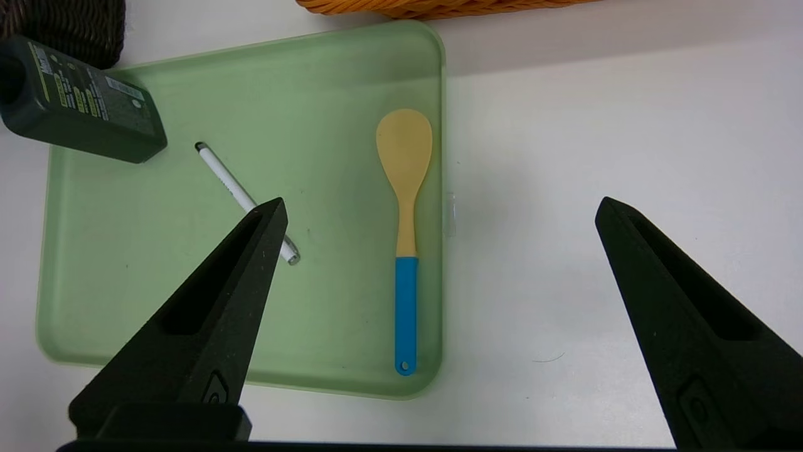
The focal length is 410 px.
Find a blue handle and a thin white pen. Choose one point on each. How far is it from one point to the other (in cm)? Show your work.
Blue handle: at (405, 262), depth ≈ 27.5 cm
Thin white pen: at (291, 256), depth ≈ 30.7 cm
Gap in the image plane ≈ 8.6 cm
Depth gap = 30.7 − 27.5 = 3.2 cm
Total distance = √(gap in the image plane² + depth gap²) = √(8.6² + 3.2²) = 9.2 cm
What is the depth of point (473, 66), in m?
0.300
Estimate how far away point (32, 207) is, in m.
0.404
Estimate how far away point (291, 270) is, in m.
0.314
